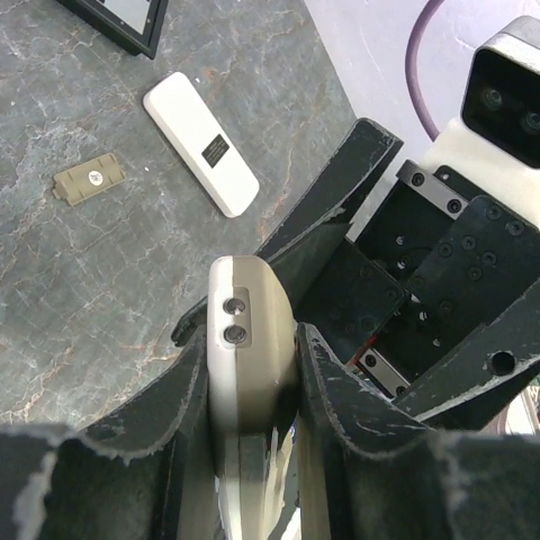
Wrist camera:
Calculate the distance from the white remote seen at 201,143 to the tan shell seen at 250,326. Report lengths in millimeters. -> 351 millimetres.
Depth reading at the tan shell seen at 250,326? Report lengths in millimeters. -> 112 millimetres.
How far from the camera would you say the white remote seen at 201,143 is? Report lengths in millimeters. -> 435 millimetres.
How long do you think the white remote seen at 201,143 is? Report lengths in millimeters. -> 134 millimetres.
